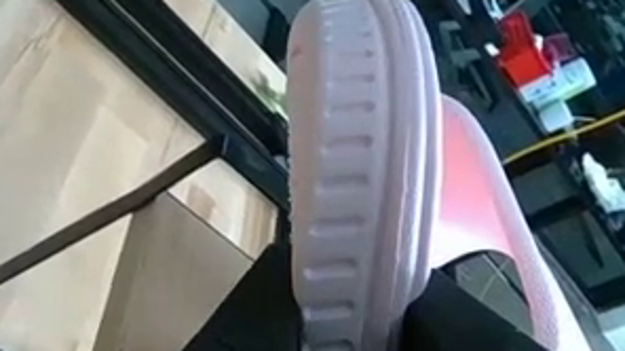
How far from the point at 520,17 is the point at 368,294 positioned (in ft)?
8.060

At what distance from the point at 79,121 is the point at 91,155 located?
0.025 meters

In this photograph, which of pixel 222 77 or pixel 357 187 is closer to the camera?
pixel 357 187

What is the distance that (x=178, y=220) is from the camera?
0.766 feet

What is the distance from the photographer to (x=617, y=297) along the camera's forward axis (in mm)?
5314

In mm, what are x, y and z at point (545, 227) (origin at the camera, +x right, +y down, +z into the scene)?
(1075, 237, 3219)

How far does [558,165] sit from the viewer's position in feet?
8.604

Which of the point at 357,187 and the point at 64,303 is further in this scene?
the point at 64,303

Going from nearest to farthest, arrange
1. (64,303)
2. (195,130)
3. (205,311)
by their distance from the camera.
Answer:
(205,311) → (64,303) → (195,130)

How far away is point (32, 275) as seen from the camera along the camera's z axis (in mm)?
352

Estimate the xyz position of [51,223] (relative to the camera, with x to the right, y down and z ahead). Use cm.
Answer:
(-14.7, 2.7, 37.9)

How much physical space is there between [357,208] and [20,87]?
37.2 centimetres

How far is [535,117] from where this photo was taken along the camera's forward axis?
98.02 inches

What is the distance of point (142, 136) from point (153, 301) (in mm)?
290

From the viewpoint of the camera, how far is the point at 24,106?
0.400 m

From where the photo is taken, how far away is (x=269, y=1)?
2.955 meters

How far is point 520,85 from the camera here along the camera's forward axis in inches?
94.62

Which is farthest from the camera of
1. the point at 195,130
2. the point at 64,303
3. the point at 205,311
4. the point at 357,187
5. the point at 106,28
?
the point at 195,130

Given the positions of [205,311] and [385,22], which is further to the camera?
[205,311]

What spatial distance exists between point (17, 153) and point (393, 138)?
0.345 m

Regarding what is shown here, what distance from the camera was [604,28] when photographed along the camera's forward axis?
13.117 ft

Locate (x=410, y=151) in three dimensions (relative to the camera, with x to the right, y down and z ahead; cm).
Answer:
(1.2, -0.3, 8.5)
